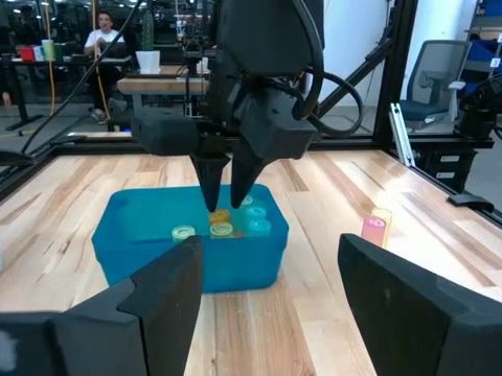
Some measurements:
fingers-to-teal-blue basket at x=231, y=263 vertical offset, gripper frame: down by 119mm
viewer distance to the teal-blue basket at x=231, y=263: 322mm
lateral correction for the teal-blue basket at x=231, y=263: left
